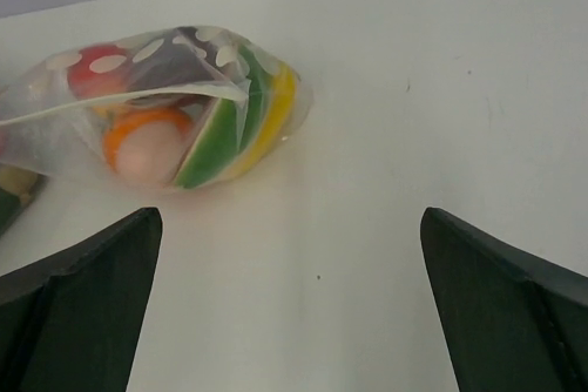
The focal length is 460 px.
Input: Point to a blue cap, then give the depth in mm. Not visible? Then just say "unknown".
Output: unknown
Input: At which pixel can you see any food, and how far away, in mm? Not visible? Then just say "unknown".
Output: (143, 149), 345 mm
